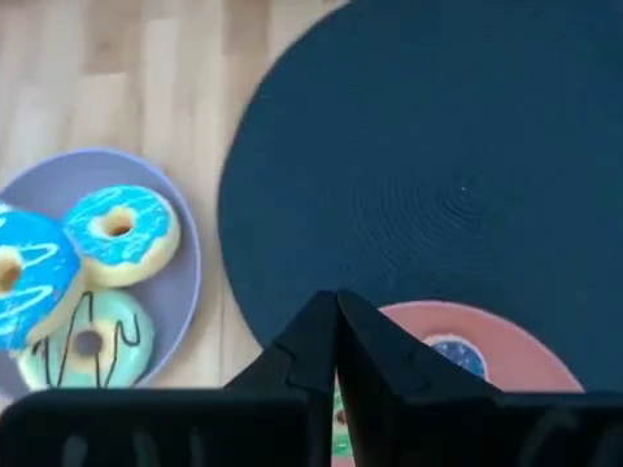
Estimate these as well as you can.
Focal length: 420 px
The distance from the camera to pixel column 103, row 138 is 0.35 meters.
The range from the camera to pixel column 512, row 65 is 0.33 meters.
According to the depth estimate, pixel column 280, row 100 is 0.34 meters from the camera.
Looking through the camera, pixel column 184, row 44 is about 0.37 meters away.
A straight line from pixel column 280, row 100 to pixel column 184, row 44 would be 0.11 meters long.
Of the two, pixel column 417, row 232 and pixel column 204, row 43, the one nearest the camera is pixel column 417, row 232.
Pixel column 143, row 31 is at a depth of 0.37 meters.
